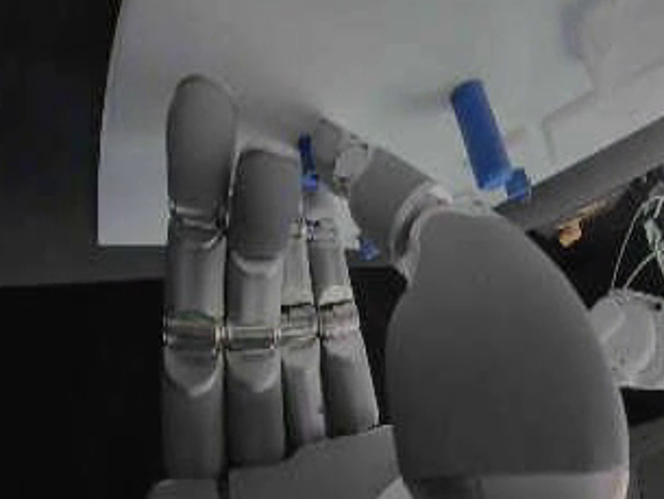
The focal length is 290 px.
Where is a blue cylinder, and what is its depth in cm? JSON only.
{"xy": [482, 136], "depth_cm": 11.3}
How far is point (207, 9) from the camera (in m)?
0.062
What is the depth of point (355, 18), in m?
0.083
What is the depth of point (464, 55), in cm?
11.3
